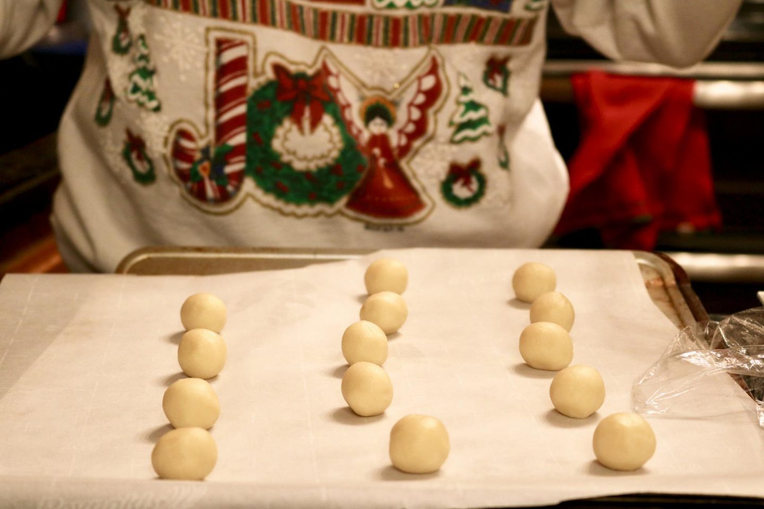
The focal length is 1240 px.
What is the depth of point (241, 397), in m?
0.790
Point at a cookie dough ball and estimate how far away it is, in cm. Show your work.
Position in the image: (623, 441)
Opposite edges: (593, 442), (654, 440)
Size in pixels = √((654 - 593)² + (442 - 440)²) = 61 px
Actual size ≈ 3.6 cm
Distance from the camera = focal length × actual size / size in pixels = 1240 × 3.6 / 61 = 73.2 cm
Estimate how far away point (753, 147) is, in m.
1.336
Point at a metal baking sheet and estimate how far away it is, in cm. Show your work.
Position in the image: (253, 260)
Opposite edges: (129, 255), (693, 292)
Size in pixels = √((693 - 129)² + (292 - 255)²) = 565 px
Actual size ≈ 42.7 cm
Distance from the camera = focal length × actual size / size in pixels = 1240 × 42.7 / 565 = 93.7 cm
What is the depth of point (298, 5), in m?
0.954
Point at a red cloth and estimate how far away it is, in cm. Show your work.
Position in the image: (638, 160)
Opposite edges: (632, 76), (644, 248)
Size in pixels = √((644 - 632)² + (248 - 76)²) = 172 px
Actual size ≈ 17.8 cm
Distance from the camera = focal length × actual size / size in pixels = 1240 × 17.8 / 172 = 128.3 cm
